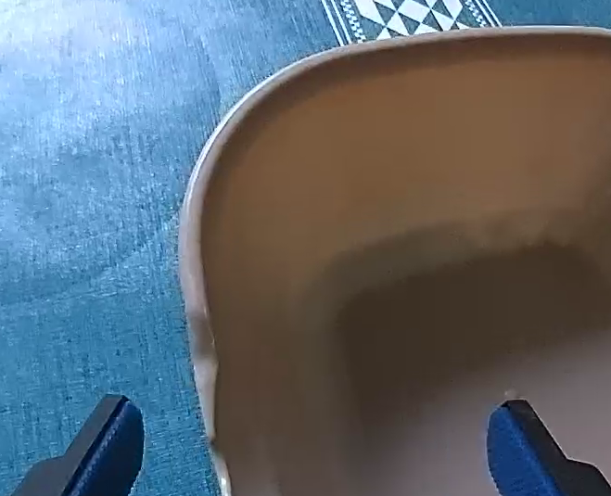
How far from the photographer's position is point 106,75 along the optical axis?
185 mm

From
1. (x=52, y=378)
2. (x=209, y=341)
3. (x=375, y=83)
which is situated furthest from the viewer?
(x=52, y=378)

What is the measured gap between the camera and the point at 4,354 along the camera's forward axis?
143mm

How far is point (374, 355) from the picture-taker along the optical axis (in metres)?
0.147

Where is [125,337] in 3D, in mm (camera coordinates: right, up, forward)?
(-48, -24, 148)

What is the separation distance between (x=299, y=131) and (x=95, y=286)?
77 mm

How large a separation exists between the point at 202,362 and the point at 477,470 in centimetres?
8.8

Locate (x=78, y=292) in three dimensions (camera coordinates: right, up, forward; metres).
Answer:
(-0.064, -0.012, 0.152)

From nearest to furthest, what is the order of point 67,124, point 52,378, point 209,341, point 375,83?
point 209,341 < point 375,83 < point 52,378 < point 67,124

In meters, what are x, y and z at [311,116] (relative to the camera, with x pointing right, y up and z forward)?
(0.001, 0.027, 0.115)

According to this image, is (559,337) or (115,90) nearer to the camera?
(559,337)

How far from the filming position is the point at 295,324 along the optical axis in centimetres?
14.3

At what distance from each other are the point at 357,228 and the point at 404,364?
0.038 metres

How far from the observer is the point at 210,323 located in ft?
0.289

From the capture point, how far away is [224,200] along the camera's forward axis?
10.2 centimetres

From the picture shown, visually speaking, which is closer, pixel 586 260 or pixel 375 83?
pixel 375 83

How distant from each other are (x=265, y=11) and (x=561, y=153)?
4.70 inches

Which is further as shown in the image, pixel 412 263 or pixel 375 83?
pixel 412 263

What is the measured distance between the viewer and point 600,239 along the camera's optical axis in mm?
155

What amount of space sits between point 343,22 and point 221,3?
0.154 feet

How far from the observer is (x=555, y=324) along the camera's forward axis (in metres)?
0.152

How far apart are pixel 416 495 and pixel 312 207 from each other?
0.250ft

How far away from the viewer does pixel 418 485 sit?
0.439 feet
